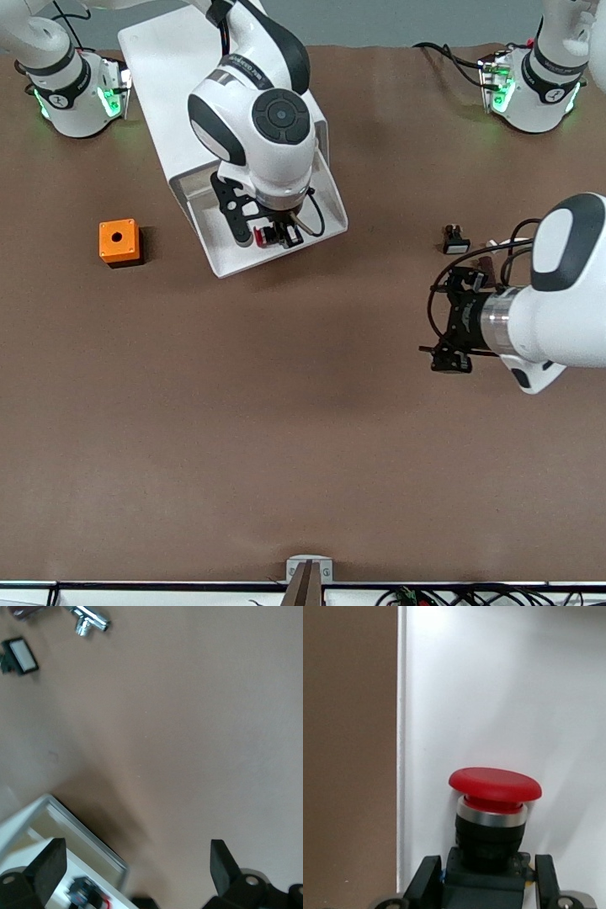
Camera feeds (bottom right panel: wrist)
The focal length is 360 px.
What distance is the button seen at x=493, y=786 from the camera at?
134 millimetres
Camera-to-spot at pixel x=343, y=819 range?
329 millimetres
Depth to the spot at pixel x=467, y=730, please.
153 millimetres
